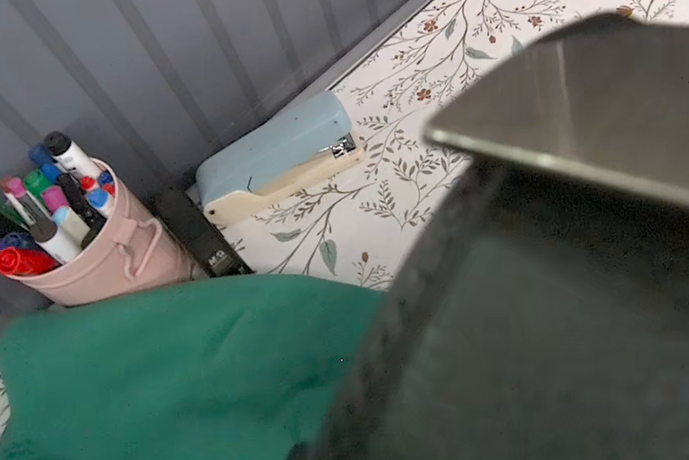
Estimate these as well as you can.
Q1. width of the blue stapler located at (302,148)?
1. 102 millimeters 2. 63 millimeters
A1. 2

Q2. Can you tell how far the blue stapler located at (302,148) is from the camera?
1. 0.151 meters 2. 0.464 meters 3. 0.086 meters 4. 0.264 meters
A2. 2

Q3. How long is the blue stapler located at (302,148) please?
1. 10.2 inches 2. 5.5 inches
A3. 2

